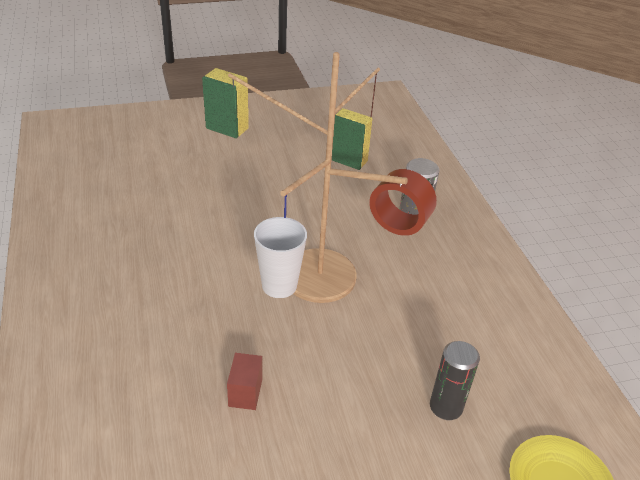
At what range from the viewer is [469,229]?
4.643ft

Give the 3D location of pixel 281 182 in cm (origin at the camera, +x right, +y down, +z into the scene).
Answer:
(-8.4, -12.6, 150.1)

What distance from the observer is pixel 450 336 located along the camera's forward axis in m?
1.194

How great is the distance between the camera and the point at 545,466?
3.310 ft

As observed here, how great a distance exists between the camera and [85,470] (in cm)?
97.0

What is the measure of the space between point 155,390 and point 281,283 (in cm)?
26.8

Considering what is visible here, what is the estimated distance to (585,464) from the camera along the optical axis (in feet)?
3.302

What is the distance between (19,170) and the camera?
4.866 feet

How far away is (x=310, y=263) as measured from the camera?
129.3cm

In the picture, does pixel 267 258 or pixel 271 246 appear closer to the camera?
pixel 267 258

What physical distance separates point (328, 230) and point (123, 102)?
6.073 ft

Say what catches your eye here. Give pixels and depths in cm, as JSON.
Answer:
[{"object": "sponge", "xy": [225, 103], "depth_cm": 114.7}]

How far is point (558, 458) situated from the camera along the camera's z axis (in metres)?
1.018

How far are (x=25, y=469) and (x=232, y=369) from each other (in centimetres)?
31.8

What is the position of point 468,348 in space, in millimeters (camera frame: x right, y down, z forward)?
(217, 158, 1001)

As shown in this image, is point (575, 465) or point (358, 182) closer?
point (575, 465)

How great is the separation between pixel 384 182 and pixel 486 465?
45.4 centimetres

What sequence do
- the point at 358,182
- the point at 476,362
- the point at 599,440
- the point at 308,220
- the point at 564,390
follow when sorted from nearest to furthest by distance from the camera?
1. the point at 476,362
2. the point at 599,440
3. the point at 564,390
4. the point at 308,220
5. the point at 358,182
